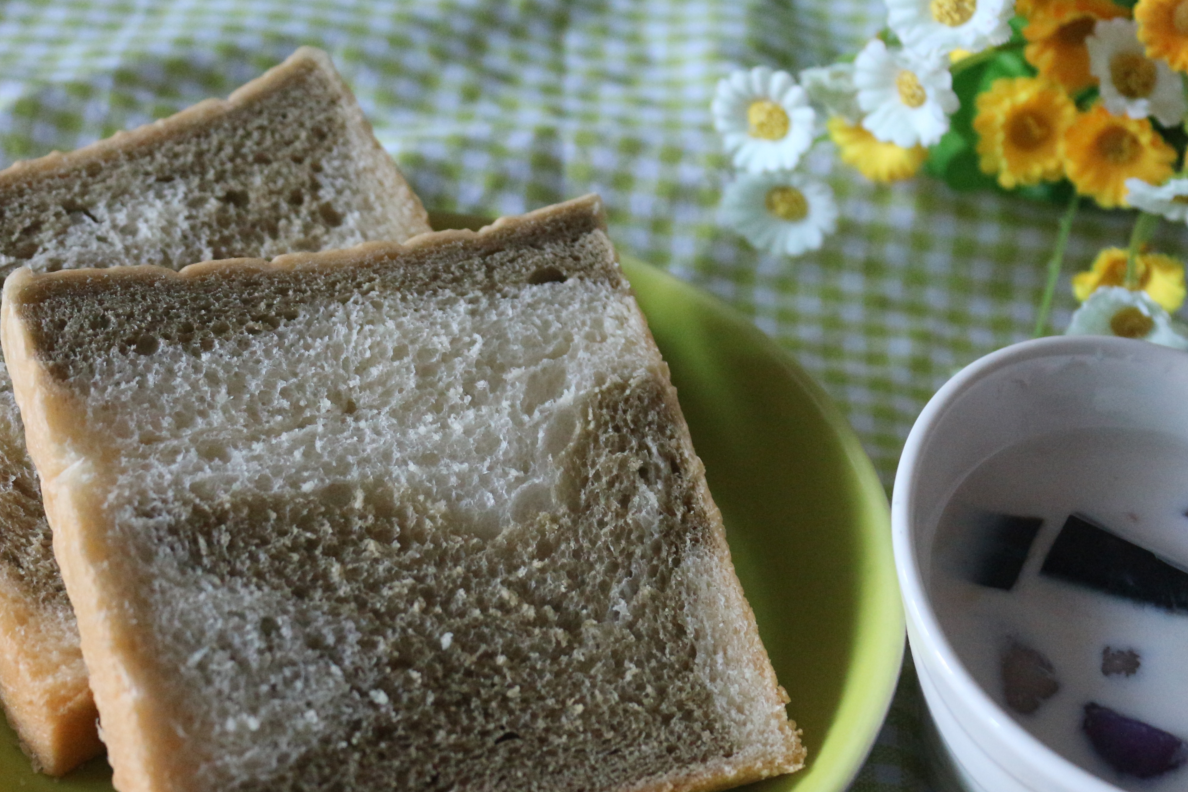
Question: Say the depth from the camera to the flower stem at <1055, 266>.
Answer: 0.35 m

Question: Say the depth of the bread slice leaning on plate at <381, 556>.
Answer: 0.27 m

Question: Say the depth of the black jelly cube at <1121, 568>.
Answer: 0.27 m

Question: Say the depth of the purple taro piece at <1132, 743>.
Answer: 0.25 m

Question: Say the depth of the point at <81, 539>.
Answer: 0.25 m

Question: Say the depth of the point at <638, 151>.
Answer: 0.38 m

